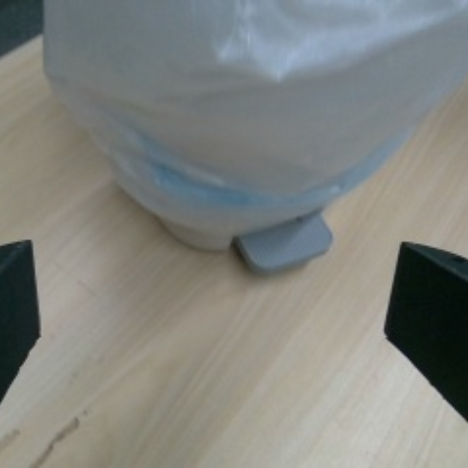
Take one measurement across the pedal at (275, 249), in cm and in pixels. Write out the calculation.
Physical size ~ 6.9 cm
Endpoints: (245, 259), (330, 231)
Size in the image = sqrt((330 - 245)**2 + (259 - 231)**2) = 89 px
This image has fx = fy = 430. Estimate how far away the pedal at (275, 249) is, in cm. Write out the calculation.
Depth = focal length * physical size / size in the image = 430 * 6.9 / 89 = 33.3 cm
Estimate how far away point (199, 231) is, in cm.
29.9
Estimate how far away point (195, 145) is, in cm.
20.2
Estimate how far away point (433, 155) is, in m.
0.40
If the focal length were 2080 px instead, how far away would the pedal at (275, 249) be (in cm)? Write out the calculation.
Depth = focal length * physical size / size in the image = 2080 * 6.9 / 89 = 161.3 cm
